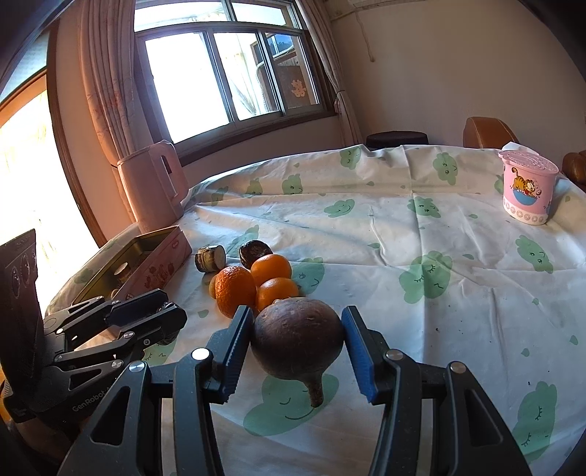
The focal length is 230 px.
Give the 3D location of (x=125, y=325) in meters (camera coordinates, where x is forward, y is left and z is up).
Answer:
(0.138, 0.139, -0.060)

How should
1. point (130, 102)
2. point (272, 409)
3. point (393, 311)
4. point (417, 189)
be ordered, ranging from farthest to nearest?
point (130, 102)
point (417, 189)
point (393, 311)
point (272, 409)

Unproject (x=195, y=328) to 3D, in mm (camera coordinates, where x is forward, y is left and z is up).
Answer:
(196, 98, -75)

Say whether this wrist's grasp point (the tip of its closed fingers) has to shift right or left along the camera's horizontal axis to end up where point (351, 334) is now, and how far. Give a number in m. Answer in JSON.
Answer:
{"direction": "right", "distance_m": 0.024}

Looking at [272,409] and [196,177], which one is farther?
[196,177]

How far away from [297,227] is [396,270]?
15.1 centimetres

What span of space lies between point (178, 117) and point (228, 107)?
1.224 ft

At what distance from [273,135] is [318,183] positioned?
1421 millimetres

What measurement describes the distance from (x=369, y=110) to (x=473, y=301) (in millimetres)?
2566

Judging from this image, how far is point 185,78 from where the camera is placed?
1025 mm

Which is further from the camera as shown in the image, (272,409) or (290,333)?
(272,409)

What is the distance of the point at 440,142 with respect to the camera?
174.0cm

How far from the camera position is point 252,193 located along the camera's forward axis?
0.464 metres

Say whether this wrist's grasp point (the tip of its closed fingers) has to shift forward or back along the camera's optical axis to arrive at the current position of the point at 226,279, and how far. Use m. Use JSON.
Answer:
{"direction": "forward", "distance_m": 0.048}

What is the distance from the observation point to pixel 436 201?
276 mm

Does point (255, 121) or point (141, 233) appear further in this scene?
point (255, 121)

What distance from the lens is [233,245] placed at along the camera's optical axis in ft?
1.032

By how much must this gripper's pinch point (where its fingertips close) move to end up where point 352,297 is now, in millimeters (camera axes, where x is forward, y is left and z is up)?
(53, -47, -2)

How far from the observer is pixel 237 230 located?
0.352 meters

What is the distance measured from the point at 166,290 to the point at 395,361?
0.943ft

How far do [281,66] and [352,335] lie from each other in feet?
7.464

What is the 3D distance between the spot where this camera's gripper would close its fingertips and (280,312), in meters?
0.030

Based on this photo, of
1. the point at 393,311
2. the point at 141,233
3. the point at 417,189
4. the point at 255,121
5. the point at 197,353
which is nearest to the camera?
the point at 197,353

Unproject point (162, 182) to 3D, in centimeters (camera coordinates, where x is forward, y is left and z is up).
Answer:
(46.8, 33.1, 17.4)

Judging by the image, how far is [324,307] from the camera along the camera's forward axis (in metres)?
0.105

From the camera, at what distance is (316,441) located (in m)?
0.095

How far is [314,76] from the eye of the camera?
5.745 ft
